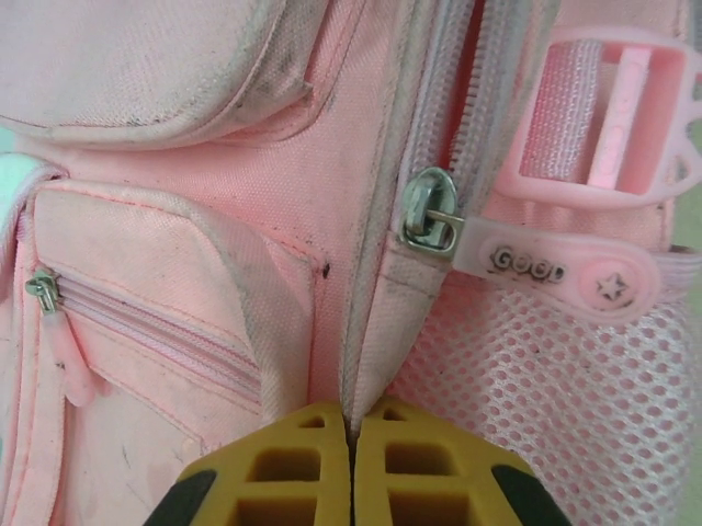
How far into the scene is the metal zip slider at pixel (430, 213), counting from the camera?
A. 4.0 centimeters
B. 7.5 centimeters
B.
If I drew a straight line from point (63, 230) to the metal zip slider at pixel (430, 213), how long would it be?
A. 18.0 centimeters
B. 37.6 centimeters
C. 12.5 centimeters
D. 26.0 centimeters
C.
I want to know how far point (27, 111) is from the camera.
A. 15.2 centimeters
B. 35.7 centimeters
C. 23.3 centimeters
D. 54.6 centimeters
A.
